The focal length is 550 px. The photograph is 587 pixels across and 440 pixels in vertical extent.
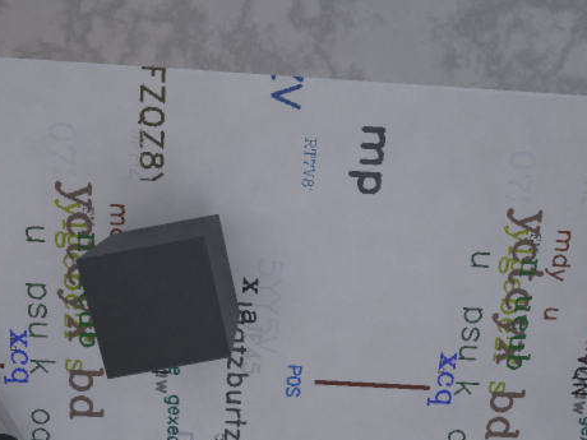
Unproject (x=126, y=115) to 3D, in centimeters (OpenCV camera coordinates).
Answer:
(-7.7, -4.8, 25.4)

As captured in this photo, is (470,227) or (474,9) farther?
(474,9)

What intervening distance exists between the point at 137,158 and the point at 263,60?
0.76 metres

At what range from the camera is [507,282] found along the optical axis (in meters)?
0.27

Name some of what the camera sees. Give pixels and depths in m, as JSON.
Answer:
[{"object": "block", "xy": [161, 296], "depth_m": 0.217}]

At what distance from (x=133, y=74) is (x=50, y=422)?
182 millimetres

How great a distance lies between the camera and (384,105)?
0.26 meters

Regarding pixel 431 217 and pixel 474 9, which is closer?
pixel 431 217

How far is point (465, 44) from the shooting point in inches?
38.50

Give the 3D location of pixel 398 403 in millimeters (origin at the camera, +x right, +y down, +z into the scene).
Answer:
(55, 95, 284)

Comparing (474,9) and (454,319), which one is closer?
(454,319)

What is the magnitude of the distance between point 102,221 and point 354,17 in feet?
2.67

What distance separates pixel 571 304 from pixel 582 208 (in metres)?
0.05

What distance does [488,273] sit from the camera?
27.2 centimetres

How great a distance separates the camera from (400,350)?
278 mm

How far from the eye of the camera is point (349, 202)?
264 mm

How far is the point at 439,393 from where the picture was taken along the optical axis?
283 mm

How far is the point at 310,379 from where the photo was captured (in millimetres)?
281
